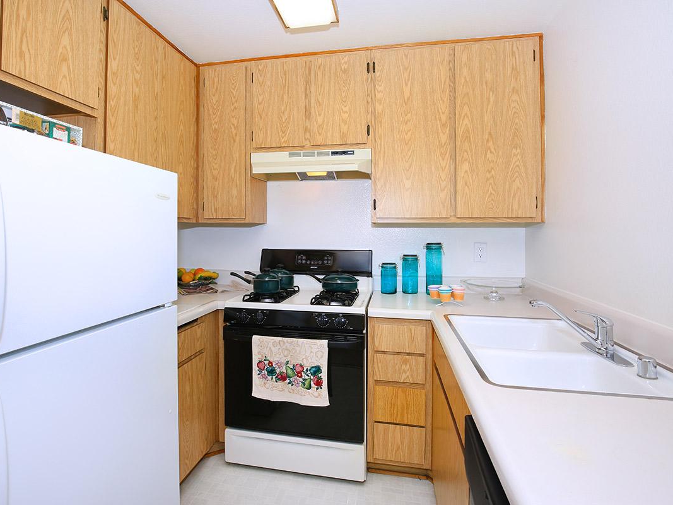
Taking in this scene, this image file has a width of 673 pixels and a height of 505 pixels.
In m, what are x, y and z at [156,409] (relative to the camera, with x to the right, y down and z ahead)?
(-0.62, 0.54, 1.14)

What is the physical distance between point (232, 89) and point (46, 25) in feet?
3.33

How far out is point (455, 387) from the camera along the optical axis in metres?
1.07

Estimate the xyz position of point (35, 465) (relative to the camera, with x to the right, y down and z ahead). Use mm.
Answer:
(-664, 468, 729)

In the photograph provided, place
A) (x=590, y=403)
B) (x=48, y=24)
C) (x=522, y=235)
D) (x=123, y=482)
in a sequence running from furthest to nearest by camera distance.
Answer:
(x=522, y=235)
(x=48, y=24)
(x=123, y=482)
(x=590, y=403)

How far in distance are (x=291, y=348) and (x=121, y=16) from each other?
1.74 metres

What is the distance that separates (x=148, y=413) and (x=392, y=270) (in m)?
1.48

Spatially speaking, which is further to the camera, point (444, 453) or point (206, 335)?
point (206, 335)

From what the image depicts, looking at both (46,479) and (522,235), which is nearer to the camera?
(46,479)

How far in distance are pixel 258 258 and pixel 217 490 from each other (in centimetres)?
137

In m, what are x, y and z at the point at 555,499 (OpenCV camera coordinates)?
(0.31, 0.35, 0.48)

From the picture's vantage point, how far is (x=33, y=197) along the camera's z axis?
0.72 meters

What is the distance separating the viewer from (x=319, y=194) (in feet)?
7.66

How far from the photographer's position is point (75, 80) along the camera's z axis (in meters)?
1.31

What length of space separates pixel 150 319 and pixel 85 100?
969mm

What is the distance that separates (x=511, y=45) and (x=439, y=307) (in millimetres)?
1480

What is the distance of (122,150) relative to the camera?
59.9 inches

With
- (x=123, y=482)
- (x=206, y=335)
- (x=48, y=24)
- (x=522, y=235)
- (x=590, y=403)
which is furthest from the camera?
(x=522, y=235)

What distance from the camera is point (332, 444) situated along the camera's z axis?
1730 millimetres

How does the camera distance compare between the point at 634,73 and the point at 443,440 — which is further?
the point at 443,440

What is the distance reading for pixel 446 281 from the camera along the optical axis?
7.30 ft

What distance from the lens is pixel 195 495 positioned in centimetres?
163

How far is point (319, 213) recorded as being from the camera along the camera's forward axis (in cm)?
234
